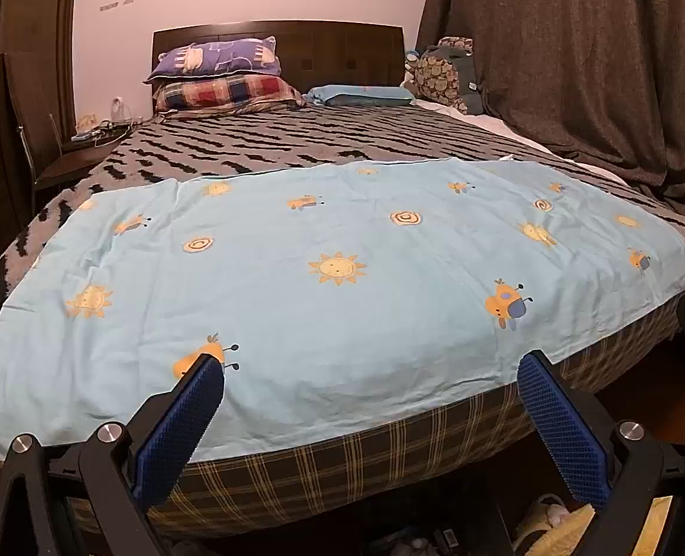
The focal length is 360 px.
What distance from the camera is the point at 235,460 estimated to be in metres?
0.246

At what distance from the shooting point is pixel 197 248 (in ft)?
1.415

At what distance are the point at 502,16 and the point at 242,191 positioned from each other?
1529 mm

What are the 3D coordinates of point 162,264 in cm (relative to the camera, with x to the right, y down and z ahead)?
(-21.8, -1.3, 40.1)

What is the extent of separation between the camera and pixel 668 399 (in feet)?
2.372

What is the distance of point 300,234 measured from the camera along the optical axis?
0.466 m

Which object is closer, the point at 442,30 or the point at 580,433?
the point at 580,433

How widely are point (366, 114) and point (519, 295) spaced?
1.333 m

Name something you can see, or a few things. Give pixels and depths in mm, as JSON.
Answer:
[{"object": "bed", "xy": [313, 469], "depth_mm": 269}, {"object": "light blue patterned sheet", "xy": [326, 286], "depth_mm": 367}]

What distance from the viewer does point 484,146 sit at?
1025mm

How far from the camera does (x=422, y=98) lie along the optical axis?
1893 millimetres

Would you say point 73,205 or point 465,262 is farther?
point 73,205

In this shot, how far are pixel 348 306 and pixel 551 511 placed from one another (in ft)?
1.905

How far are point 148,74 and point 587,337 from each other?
2173 mm

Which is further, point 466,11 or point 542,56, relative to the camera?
point 466,11

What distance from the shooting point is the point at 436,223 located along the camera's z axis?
48.7 cm

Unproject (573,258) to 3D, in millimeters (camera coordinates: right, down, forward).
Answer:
(298, -21, 401)

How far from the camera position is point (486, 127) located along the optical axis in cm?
138.7
